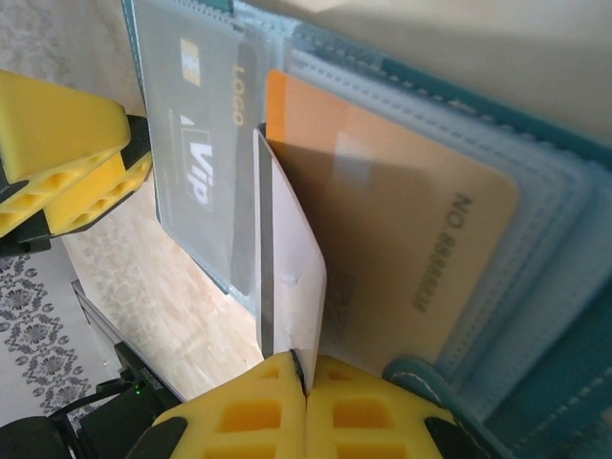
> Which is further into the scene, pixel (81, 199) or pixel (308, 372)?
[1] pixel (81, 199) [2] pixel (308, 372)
1
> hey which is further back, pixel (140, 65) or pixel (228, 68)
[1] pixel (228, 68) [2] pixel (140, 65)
2
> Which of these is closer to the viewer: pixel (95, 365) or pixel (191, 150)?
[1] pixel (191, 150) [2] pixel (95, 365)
1
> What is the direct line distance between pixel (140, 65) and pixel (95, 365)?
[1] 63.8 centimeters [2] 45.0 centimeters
1
